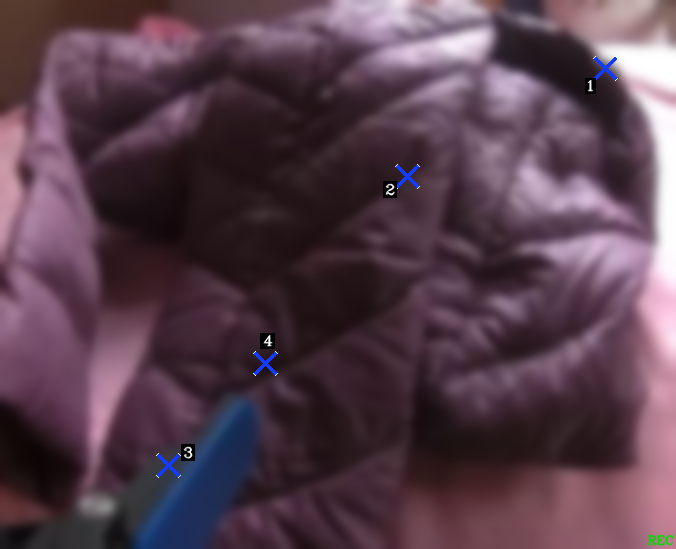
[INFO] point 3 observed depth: 0.096 meters
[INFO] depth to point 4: 0.209 meters
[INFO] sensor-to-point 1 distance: 0.269 meters
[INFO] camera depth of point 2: 0.213 meters
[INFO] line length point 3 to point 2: 0.155 meters
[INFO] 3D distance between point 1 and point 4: 0.258 meters
